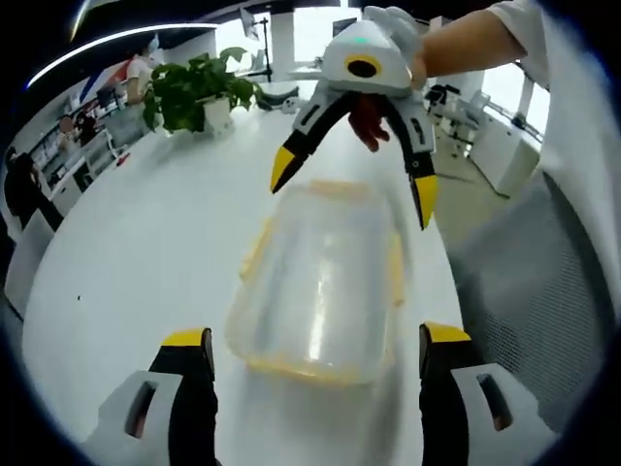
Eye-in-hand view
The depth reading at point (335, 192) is 31.7 centimeters.
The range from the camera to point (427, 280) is 21.4 centimeters.
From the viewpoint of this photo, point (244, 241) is 25.7 centimeters away.
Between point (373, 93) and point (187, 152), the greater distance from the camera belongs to point (187, 152).
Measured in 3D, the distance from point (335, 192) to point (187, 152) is 44.7 centimeters.
